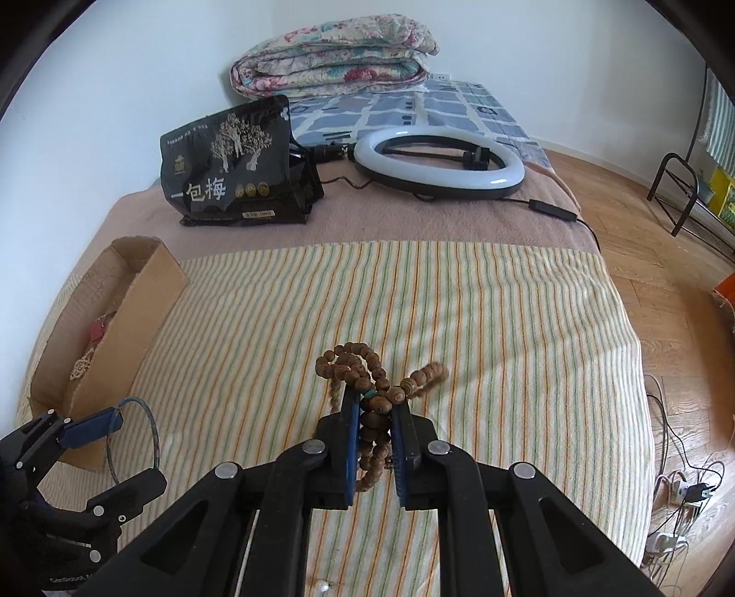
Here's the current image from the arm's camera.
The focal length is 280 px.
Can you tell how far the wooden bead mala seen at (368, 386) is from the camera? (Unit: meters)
Around 0.116 meters.

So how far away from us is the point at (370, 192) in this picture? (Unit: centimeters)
Around 33.5 centimeters.

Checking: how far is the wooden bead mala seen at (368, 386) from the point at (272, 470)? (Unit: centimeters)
Around 5.7 centimeters.

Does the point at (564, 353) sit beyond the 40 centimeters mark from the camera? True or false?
False.

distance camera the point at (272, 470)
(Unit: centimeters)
Around 6.8 centimeters.

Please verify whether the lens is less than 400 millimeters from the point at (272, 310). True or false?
True.

